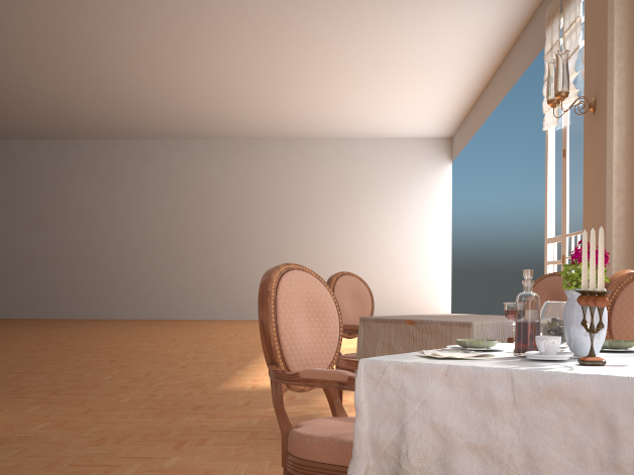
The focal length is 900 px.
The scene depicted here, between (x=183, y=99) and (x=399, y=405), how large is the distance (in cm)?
1399

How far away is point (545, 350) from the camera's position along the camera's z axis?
2.18 m

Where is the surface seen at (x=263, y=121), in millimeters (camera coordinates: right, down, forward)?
(-1042, -2270, 17763)

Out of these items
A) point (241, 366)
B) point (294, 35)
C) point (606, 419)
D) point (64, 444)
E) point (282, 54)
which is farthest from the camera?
point (282, 54)

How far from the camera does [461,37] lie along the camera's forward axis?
11.7 m

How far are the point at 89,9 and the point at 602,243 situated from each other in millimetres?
9481

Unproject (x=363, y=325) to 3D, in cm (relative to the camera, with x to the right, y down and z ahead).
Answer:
(25, 48, 483)

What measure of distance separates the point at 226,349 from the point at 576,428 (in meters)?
9.55

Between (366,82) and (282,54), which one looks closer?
(282,54)

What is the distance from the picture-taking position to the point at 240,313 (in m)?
19.7

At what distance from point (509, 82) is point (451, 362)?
421 inches

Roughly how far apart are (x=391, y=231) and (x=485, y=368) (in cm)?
1767

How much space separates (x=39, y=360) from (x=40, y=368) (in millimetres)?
918

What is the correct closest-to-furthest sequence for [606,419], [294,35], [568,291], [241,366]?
[606,419] < [568,291] < [241,366] < [294,35]

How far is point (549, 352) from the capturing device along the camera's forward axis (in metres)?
2.18

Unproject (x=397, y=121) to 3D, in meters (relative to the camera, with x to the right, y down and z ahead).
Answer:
(1.57, -2.26, 17.74)

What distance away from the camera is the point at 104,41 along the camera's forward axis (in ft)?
39.1

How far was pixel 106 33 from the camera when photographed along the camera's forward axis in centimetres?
1153

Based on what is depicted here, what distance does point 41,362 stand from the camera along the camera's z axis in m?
9.37

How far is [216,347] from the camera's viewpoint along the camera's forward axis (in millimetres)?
11581

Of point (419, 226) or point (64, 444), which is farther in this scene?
point (419, 226)

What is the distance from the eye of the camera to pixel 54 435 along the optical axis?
4963 millimetres
